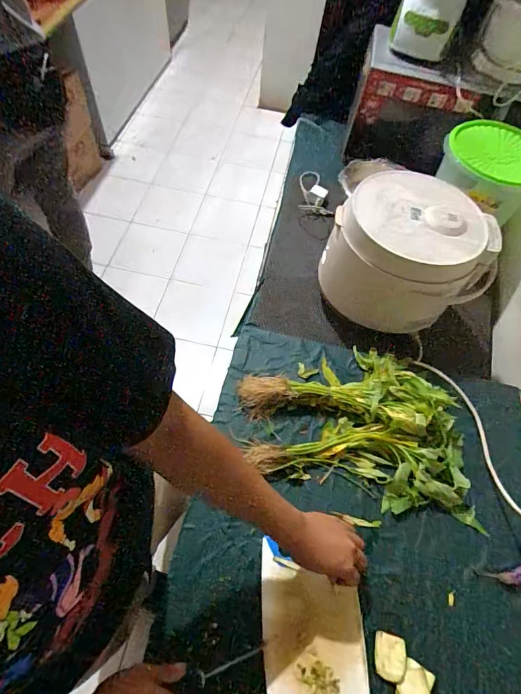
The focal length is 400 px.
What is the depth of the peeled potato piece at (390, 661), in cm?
57.6
